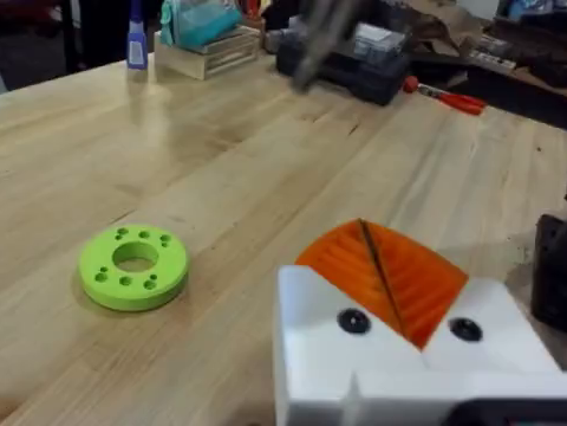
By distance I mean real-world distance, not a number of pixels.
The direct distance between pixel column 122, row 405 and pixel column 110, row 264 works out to 4.5 in.
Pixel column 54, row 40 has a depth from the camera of 114.6 in.
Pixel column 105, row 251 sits 13.9 in from the camera.
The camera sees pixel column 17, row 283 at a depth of 13.2 in.
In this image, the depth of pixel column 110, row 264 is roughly 13.5 in.
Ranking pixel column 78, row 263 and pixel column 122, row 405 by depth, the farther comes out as pixel column 78, row 263.
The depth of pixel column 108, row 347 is 12.1 in.
